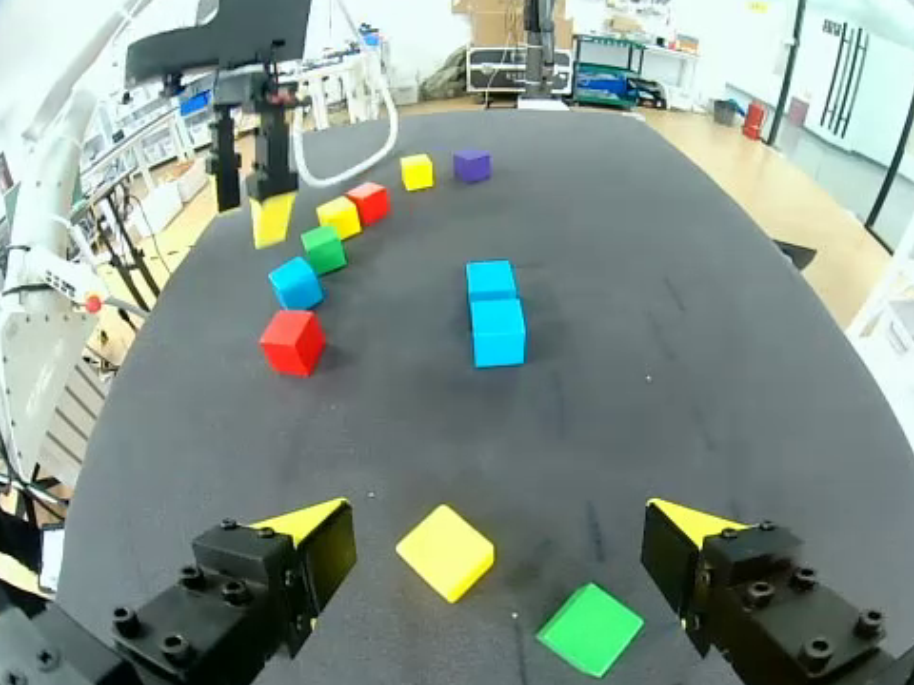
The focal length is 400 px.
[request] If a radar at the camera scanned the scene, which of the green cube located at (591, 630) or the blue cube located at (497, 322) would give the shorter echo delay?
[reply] The green cube
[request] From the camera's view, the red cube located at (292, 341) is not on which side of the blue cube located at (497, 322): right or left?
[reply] Right
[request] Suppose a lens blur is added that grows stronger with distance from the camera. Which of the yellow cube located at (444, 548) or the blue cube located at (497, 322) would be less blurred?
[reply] The yellow cube
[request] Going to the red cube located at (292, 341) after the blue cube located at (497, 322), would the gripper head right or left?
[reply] Left
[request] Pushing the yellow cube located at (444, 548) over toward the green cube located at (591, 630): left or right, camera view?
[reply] Right
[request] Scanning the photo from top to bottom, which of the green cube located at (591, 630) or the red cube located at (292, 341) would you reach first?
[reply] The red cube
